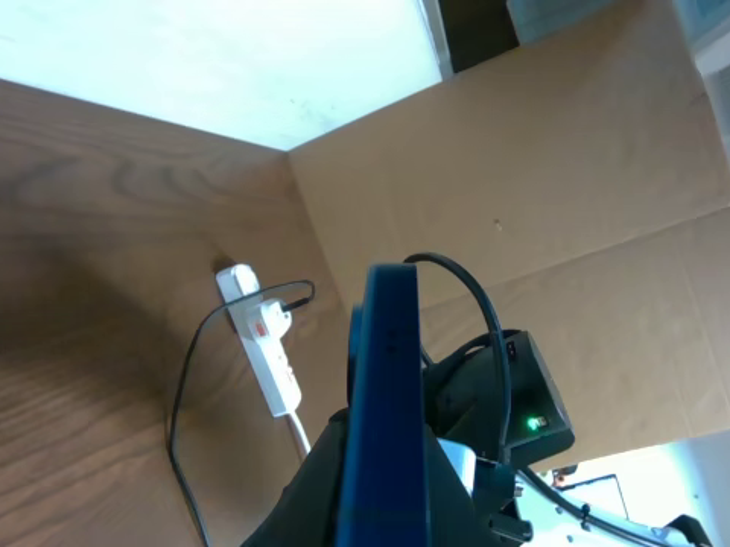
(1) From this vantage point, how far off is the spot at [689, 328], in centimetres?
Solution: 86.5
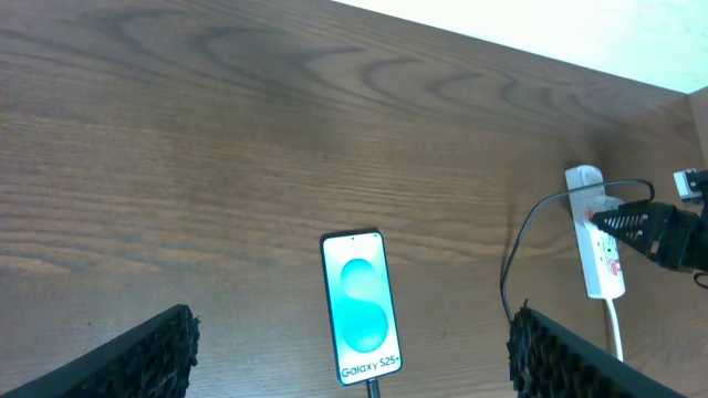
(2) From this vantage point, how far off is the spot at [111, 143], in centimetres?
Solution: 34.5
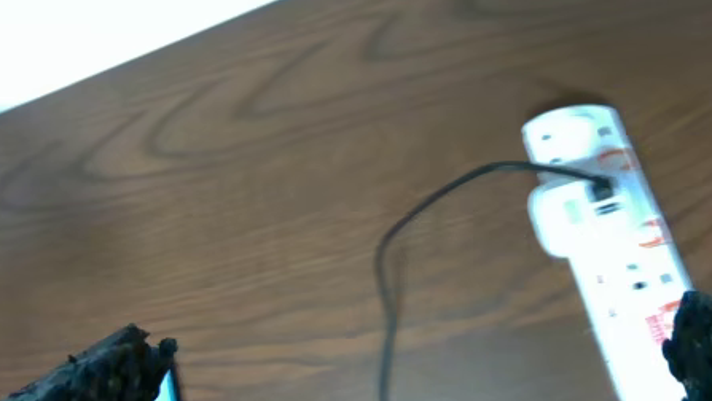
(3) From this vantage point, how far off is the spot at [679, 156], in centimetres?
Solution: 36.4
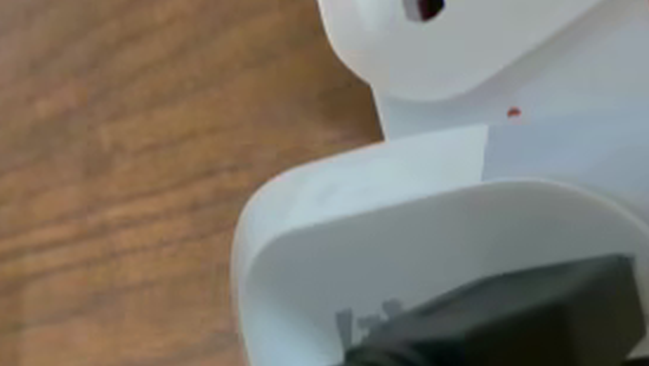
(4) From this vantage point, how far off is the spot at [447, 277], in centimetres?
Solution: 7.8
